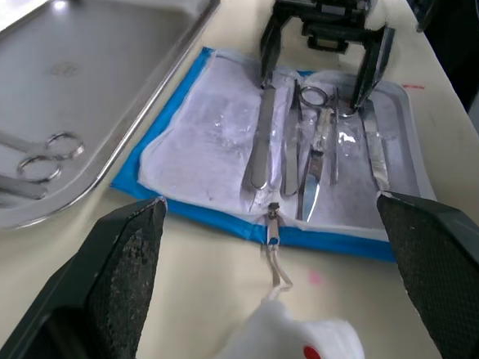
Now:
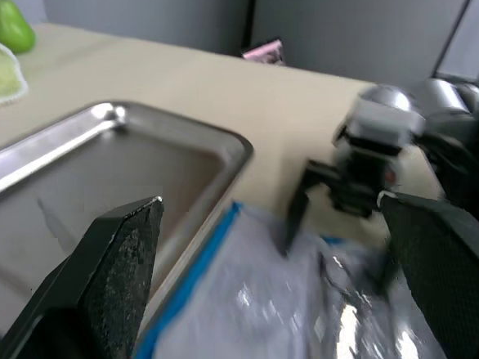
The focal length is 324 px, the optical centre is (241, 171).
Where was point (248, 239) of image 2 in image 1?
[222, 76]
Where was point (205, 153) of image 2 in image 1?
[169, 10]
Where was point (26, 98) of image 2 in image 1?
out of view
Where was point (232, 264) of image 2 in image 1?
[208, 98]
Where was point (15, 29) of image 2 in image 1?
out of view
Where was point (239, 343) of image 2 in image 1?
[221, 156]
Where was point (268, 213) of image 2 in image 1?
[240, 54]
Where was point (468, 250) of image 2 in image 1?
on the gripper
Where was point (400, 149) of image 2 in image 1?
out of view
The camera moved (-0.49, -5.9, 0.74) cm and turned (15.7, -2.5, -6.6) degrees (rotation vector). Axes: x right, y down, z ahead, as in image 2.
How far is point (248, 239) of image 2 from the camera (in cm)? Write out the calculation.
Match in image 1: (222, 76)
Lens distortion: small
With the camera's turn undone = (222, 76) rotated by (-15.7, 2.5, 6.6) degrees = (242, 167)
Disparity in y = 167 − 239 = -72 px
Pixels from centre = 167 − 171 = -4 px
Depth = (focal length × move down − pixels from centre × move ahead) ÷ disparity = (324 × (-5.9) − (-4) × 0.74) ÷ (-72) = (-1911.6 − (-2.96)) ÷ (-72) = -1908.64 ÷ (-72) = 26.5 cm
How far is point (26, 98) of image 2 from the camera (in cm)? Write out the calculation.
Match in image 1: out of view, so can't triangulate
Depth by eye ≈ 45.4 cm
